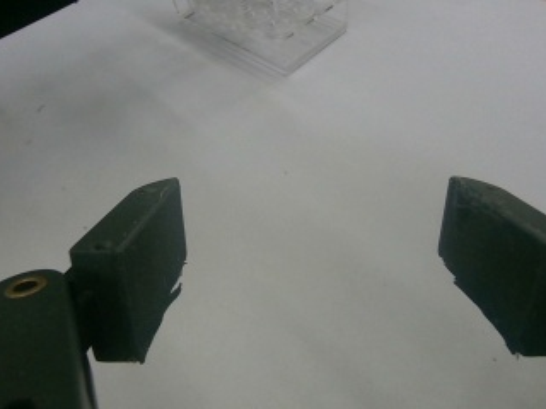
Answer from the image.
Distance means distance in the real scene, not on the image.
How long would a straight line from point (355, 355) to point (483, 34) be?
Approximately 28.4 centimeters.
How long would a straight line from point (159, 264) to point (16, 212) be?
Approximately 23.5 centimeters.
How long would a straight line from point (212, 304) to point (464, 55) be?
Approximately 27.1 centimeters.
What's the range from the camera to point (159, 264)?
8.5 centimeters or so.
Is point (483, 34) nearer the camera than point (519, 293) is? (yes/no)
no
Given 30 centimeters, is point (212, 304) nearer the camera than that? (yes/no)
yes
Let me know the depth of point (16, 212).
Its depth is about 26.3 centimeters.
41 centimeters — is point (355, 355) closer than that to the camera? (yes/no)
yes
